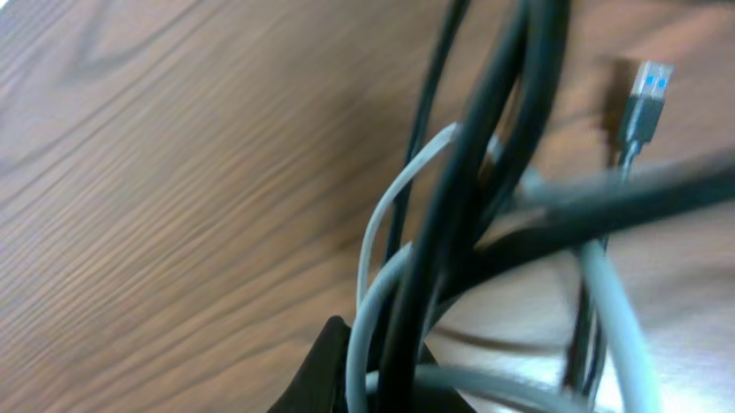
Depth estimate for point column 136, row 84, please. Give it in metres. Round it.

around 0.24 meters

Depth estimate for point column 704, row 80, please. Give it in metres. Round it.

around 0.15 meters

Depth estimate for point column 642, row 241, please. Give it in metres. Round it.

around 0.15 meters

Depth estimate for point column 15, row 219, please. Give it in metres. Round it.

around 0.26 meters

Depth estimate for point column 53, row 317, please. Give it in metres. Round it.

around 0.25 meters

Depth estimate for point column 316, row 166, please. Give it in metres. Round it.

around 0.20 meters

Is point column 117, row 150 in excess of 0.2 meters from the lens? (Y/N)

Y

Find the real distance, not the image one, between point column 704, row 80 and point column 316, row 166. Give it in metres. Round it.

around 0.17 meters

